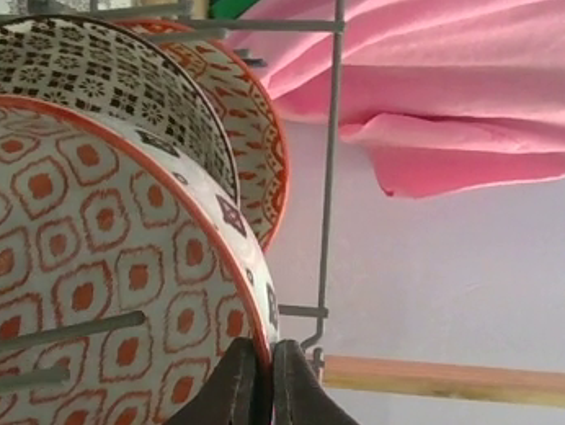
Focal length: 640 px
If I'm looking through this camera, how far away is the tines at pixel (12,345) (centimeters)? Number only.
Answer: 17.8
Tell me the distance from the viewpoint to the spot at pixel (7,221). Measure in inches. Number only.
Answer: 6.8
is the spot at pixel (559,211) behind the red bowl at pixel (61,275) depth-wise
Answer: Yes
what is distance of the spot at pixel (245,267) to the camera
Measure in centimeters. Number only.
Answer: 13.5
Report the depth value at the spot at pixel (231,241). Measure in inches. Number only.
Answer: 5.4
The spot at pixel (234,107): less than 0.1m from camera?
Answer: No
